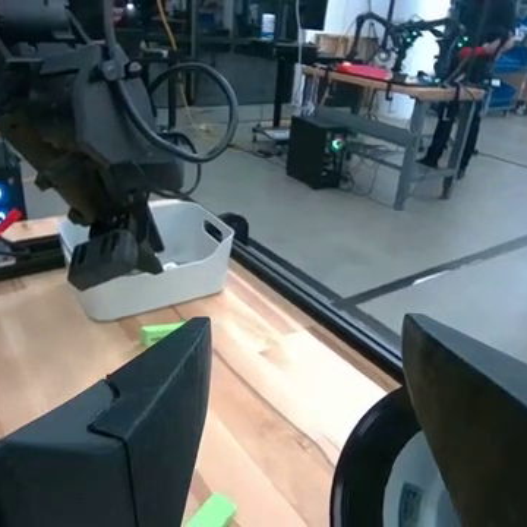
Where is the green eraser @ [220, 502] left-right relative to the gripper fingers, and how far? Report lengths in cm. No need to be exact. 5 cm left.
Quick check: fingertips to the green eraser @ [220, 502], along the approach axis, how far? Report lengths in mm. Roughly 163 mm ahead of the tips.
